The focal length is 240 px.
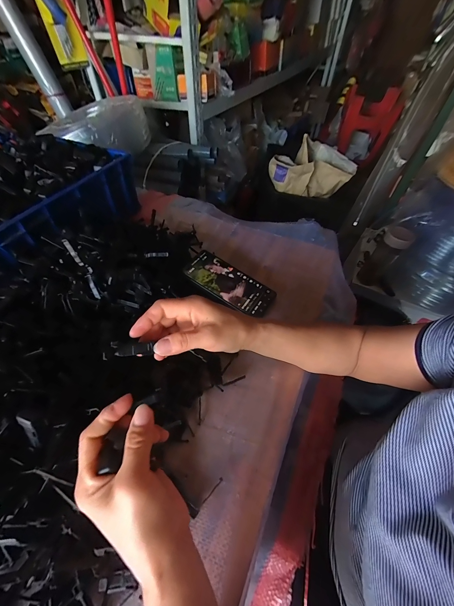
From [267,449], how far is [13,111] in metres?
2.092

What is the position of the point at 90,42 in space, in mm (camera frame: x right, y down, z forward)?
(-476, -895, 881)

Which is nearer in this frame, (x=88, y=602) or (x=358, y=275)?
(x=88, y=602)

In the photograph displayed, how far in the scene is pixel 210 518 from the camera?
0.240 metres

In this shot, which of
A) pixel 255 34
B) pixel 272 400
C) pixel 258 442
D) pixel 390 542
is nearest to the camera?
pixel 390 542

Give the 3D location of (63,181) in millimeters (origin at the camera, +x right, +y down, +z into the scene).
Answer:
(-297, -216, 441)

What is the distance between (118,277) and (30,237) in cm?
19.9

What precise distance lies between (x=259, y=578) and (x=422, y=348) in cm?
33.5

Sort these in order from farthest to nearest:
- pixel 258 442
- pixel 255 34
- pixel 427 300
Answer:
pixel 255 34, pixel 427 300, pixel 258 442

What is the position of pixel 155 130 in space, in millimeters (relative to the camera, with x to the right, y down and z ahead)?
(-328, -776, 1144)

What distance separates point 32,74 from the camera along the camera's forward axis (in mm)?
1327

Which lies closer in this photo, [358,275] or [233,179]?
[358,275]

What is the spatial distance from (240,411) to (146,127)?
92.0 cm

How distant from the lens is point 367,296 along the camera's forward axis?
0.712m

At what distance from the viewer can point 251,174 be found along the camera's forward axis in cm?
144.0

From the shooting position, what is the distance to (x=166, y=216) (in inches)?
23.69

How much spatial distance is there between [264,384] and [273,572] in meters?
0.223

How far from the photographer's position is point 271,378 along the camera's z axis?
0.345m

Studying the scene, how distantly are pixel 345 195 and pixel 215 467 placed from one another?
1201mm

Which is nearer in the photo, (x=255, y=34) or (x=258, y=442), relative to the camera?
(x=258, y=442)

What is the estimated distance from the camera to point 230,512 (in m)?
0.244

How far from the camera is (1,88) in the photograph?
1433 mm

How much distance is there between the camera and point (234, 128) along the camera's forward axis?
45.25 inches
